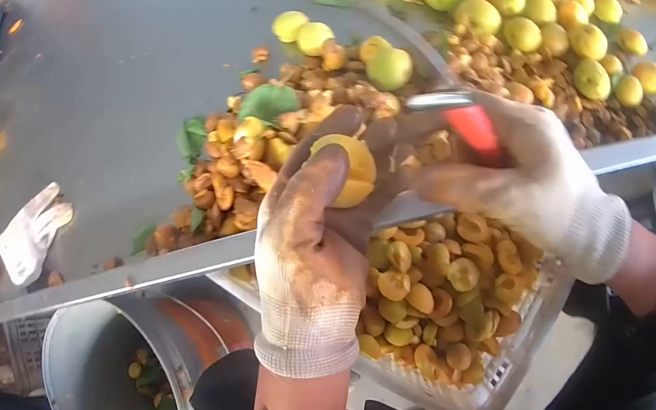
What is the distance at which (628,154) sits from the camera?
0.298 m

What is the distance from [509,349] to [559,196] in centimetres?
43.7

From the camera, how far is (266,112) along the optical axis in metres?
0.377

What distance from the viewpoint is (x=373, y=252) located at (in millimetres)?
536

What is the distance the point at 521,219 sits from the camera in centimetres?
18.2

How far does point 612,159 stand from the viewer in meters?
0.302

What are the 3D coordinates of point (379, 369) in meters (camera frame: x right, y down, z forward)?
(0.067, 0.225, 0.476)

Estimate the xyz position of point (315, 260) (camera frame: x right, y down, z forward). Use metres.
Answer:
(-0.007, 0.029, 0.198)

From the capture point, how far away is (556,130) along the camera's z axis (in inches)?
7.18

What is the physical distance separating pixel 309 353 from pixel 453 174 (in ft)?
0.420

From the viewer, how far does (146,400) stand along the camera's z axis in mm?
638

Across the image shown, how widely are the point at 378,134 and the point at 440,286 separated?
1.135 ft

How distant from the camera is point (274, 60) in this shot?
445mm

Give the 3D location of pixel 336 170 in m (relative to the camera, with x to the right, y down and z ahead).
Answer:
(0.005, -0.019, 0.210)

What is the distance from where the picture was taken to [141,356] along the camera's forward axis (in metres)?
0.690
